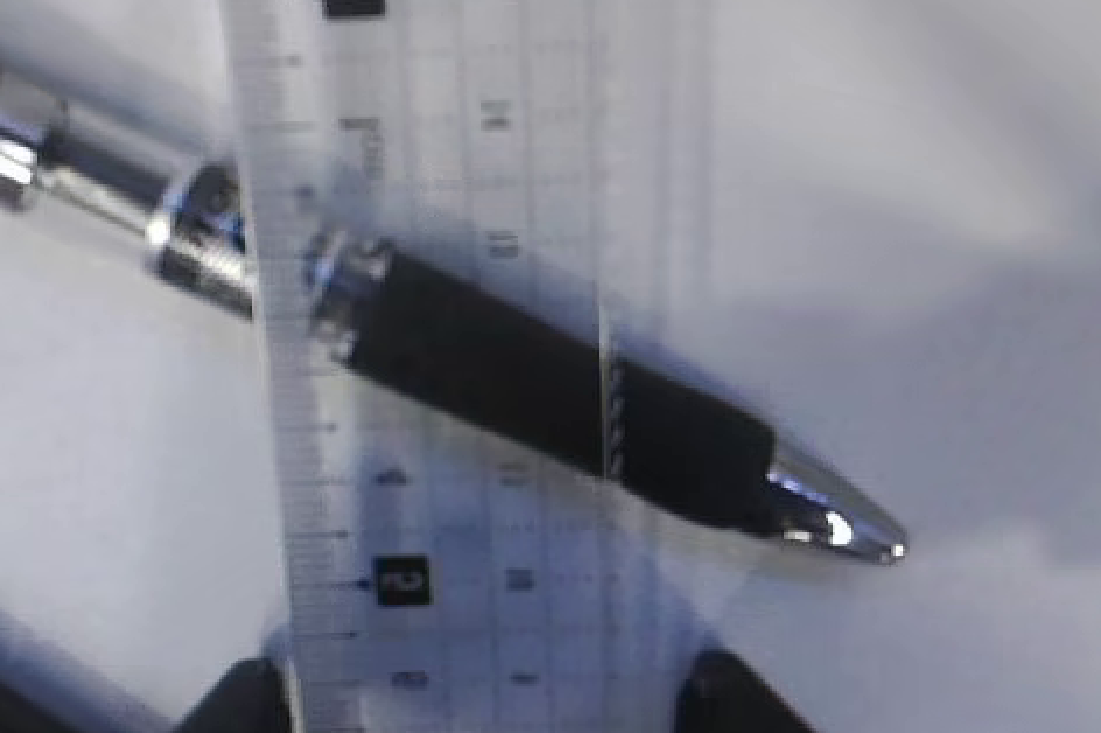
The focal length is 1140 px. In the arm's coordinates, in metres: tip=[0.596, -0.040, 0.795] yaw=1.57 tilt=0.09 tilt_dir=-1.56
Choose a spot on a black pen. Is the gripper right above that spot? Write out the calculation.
Black pen: pixel (530, 377)
Where the gripper would land: (473, 687)
Error right in the picture ~ 0.005 m
Error up in the picture ~ 0.038 m
Picture right, in the arm's axes = (cos(yaw), sin(yaw)) = (cos(1.57), sin(1.57)) = (0.001, 1.000)
Picture up, in the arm's axes = (-sin(yaw), cos(yaw)) = (-1.000, 0.001)
Move = error right * picture right + error up * picture up = 0.005 * (0.001, 1.000) + 0.038 * (-1.000, 0.001) = (-0.038, 0.005) m
New position = tip + move = (0.596, -0.040) + (-0.038, 0.005) = (0.558, -0.035) m
Length of the move = sqrt((-0.038)**2 + 0.005**2) = 0.038 m
Lined up (within 0.02 m)? 0.038 >= 0.02, so no
